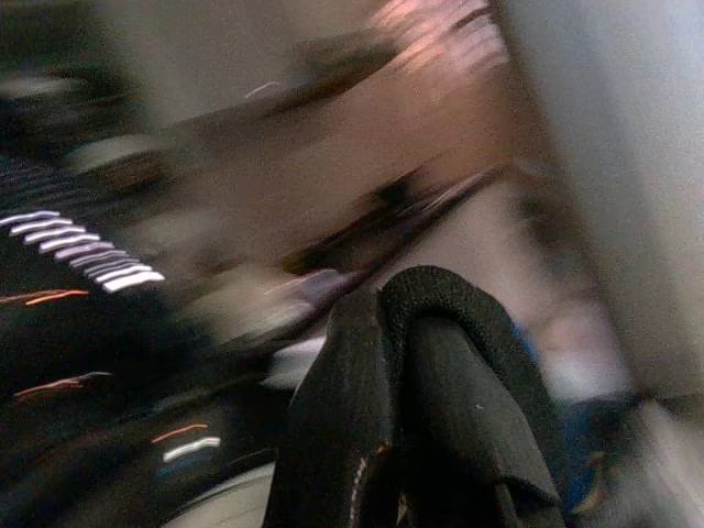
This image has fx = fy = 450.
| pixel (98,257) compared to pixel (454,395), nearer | Pixel (454,395). |
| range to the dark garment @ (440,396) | 2.5 inches. |
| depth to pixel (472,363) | 2.7 inches. |
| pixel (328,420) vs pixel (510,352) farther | Pixel (510,352). |
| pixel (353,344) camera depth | 2.8 inches. |
